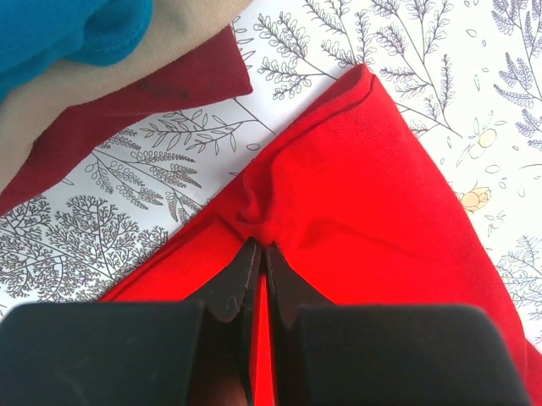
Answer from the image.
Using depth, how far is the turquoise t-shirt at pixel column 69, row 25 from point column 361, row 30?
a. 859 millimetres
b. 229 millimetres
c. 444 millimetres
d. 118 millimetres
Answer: d. 118 millimetres
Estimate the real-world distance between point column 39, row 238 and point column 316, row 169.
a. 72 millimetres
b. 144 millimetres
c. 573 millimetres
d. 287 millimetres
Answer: b. 144 millimetres
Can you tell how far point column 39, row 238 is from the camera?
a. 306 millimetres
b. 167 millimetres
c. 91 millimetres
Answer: b. 167 millimetres
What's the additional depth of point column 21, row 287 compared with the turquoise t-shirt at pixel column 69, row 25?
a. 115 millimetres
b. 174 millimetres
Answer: a. 115 millimetres
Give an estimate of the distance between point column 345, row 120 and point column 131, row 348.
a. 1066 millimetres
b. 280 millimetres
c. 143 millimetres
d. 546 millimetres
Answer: c. 143 millimetres
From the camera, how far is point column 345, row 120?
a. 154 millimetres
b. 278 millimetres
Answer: a. 154 millimetres
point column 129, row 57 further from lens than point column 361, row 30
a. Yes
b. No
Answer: b. No
